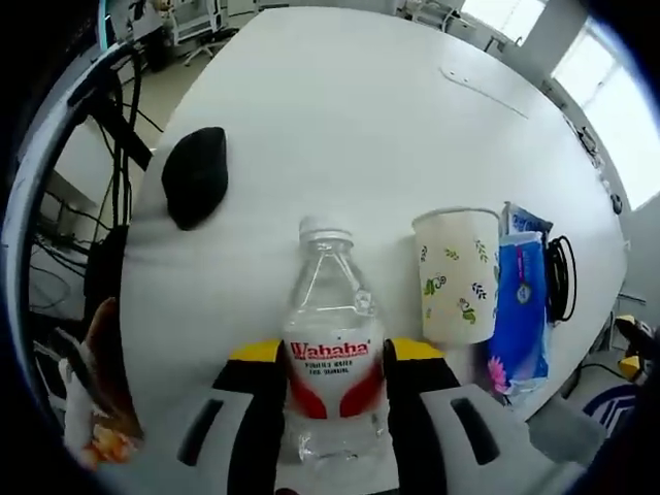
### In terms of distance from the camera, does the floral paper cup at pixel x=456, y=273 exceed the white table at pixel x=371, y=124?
no

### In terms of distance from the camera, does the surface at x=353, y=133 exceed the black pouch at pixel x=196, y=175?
yes

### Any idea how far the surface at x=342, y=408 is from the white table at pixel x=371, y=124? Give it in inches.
9.7

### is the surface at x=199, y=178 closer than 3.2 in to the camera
no

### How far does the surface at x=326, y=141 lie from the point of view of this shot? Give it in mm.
193

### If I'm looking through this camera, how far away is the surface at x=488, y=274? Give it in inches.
4.1

